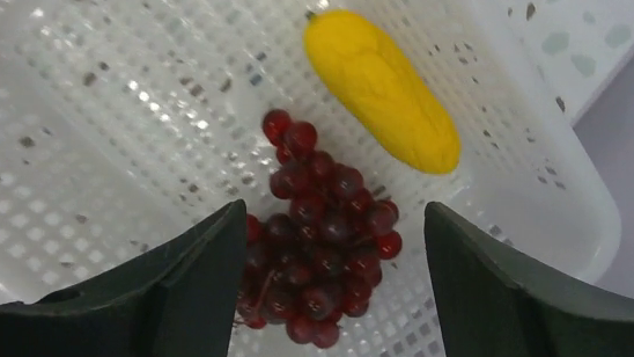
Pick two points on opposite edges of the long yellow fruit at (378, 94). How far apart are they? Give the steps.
True size ≈ 4.5 cm
Edges: (356, 117), (411, 64)
Size in pixels = √((411 − 356)² + (117 − 64)²) = 76 px
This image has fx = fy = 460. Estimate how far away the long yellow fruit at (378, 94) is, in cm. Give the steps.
Depth = focal length × true size / size in pixels = 460 × 4.5 / 76 = 27.2 cm
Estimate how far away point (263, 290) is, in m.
0.270
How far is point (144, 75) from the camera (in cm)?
29.0
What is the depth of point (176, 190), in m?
0.316
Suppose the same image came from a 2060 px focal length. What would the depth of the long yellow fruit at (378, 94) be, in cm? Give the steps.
Depth = focal length × true size / size in pixels = 2060 × 4.5 / 76 = 122.0 cm
